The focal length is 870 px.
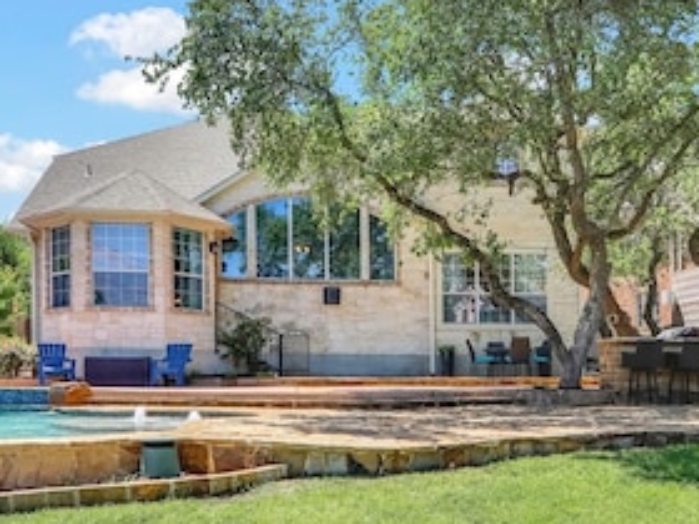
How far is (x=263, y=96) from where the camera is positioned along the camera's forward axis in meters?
12.4

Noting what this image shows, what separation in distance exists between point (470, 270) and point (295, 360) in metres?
4.61

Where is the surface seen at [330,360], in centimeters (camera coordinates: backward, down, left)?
(-1967, 225, 42)

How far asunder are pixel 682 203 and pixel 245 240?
944 cm

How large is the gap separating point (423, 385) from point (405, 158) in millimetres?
5402

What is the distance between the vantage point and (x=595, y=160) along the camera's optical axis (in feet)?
47.0

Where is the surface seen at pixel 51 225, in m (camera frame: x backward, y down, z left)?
(-17.85, -0.73, 6.11)

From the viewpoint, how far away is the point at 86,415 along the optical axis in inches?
461

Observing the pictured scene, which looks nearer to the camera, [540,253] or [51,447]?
[51,447]

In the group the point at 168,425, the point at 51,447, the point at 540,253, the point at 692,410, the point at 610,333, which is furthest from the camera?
the point at 540,253

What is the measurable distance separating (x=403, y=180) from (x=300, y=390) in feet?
12.3

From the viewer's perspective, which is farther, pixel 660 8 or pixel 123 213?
pixel 123 213

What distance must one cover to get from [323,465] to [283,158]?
7.06m

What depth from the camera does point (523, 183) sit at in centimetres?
1531

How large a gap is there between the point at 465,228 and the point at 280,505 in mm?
14274

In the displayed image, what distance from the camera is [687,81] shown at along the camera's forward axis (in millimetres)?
11681

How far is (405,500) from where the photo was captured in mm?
6143

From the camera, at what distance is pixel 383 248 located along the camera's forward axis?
2032 centimetres

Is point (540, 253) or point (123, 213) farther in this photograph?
point (540, 253)

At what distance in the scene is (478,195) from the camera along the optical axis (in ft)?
68.9

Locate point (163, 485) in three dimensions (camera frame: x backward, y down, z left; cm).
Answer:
(-645, 167, 139)

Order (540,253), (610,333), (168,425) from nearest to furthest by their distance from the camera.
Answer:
1. (168,425)
2. (610,333)
3. (540,253)

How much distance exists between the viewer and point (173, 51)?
488 inches
